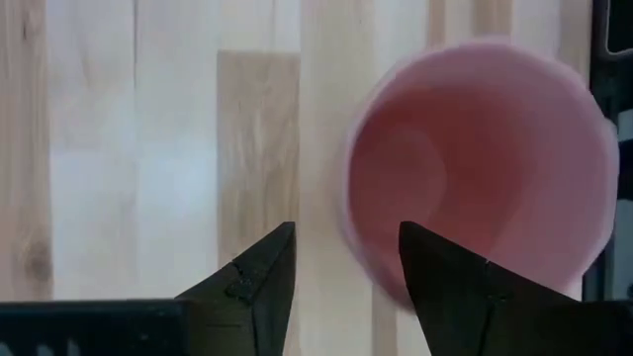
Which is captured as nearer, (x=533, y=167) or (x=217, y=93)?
(x=533, y=167)

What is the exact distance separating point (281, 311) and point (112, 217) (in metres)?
0.135

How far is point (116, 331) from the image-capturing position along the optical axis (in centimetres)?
3.6

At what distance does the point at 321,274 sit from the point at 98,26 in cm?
18.2

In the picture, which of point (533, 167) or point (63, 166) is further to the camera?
point (63, 166)

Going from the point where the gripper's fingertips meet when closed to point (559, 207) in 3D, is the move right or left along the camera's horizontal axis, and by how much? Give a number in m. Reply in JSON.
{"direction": "right", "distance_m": 0.080}

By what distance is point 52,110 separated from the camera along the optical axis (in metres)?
0.167

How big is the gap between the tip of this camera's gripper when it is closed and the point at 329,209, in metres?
0.075

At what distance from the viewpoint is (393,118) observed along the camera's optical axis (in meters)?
0.171

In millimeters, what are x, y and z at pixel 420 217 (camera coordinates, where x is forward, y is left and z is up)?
(180, -57, -20)

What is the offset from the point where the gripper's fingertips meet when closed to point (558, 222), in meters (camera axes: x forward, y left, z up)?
(0.008, -0.078, 0.004)

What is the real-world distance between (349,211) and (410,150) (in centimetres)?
4.8

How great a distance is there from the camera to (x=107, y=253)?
0.170m

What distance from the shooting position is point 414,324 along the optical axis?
19.0 centimetres

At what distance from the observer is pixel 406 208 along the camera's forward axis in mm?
180

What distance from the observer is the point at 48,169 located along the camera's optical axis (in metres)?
0.167

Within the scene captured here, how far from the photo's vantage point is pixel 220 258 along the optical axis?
177 mm

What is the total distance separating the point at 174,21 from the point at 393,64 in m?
0.125

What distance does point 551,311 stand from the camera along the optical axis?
4.7cm

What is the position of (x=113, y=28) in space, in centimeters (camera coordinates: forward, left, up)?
(17.1, 11.1, 8.3)

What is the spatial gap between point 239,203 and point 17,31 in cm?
14.5

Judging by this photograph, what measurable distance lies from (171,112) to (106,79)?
1.50 inches

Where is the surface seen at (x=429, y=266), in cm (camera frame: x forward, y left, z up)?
(8.3, -2.9, -2.2)

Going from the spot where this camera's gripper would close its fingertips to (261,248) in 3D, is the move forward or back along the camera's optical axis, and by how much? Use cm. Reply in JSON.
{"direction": "back", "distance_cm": 2.7}

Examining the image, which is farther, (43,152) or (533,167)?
(43,152)
